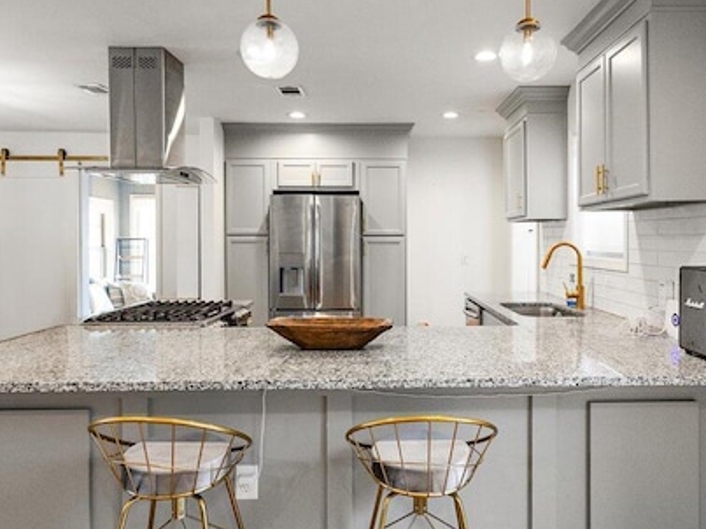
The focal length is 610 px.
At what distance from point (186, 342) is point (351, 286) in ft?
8.78

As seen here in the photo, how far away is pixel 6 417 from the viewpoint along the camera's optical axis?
7.39 feet

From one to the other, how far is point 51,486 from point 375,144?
3.97 metres

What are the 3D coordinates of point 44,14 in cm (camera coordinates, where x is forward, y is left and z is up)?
(294, 145, 118)

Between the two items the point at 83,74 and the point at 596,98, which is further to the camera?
the point at 83,74

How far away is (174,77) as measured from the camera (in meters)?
3.60

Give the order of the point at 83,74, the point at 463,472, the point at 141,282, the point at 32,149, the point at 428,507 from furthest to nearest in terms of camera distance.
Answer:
the point at 32,149, the point at 141,282, the point at 83,74, the point at 428,507, the point at 463,472

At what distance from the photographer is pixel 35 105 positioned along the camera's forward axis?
16.0 feet

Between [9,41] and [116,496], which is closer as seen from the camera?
[116,496]

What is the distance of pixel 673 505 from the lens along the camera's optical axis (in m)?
2.20

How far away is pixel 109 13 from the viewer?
9.54 feet

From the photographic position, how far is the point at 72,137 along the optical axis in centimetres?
610

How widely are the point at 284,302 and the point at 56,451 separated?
10.3ft

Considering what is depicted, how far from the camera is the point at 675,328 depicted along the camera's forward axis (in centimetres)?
253

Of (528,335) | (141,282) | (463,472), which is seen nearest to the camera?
(463,472)

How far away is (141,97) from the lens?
3447 mm

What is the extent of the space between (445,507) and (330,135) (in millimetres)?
3926

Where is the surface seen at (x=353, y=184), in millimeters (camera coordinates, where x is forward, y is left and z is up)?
(5529, -7, 728)

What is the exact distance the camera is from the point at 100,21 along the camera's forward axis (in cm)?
303

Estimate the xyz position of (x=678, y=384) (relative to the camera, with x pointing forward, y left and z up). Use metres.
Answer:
(1.93, -1.06, -0.39)

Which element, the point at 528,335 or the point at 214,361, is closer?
the point at 214,361

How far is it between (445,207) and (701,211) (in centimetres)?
368

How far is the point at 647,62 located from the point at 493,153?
381 cm
